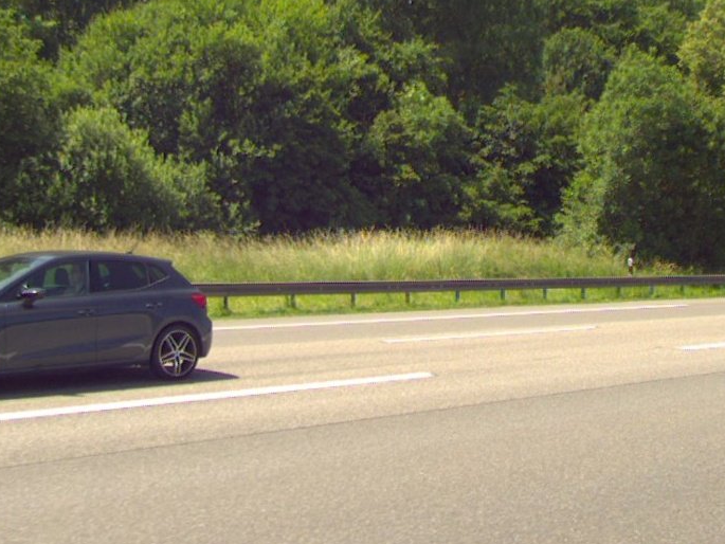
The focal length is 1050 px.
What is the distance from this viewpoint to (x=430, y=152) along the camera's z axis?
49.2 metres

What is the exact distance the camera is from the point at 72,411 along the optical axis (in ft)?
30.7

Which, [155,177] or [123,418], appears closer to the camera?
[123,418]

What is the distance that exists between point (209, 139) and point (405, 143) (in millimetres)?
11568

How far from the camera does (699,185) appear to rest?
48.7 metres

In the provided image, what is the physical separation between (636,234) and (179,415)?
1496 inches

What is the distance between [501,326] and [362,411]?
11.5m

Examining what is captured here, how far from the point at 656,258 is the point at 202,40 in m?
20.5

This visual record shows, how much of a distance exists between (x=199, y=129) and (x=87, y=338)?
32018 mm

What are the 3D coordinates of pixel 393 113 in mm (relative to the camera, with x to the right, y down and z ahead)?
(1360, -7019, 48327)

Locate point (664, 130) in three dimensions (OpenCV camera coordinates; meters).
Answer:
(13.29, -6.04, 47.37)

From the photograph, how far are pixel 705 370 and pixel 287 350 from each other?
18.6 feet

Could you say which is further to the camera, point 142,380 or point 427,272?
point 427,272

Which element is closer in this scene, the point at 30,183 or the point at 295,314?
the point at 295,314

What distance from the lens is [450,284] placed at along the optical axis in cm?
2850

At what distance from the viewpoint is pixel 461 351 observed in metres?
15.6

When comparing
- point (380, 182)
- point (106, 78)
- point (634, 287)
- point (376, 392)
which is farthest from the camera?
point (380, 182)

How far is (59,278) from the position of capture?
1115 centimetres

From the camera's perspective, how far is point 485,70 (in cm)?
6186

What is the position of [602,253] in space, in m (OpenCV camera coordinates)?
(9.72, -0.72, 43.59)

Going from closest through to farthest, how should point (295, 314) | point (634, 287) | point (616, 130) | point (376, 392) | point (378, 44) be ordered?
point (376, 392)
point (295, 314)
point (634, 287)
point (616, 130)
point (378, 44)

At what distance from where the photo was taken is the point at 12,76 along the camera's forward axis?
3350 centimetres

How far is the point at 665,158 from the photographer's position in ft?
150
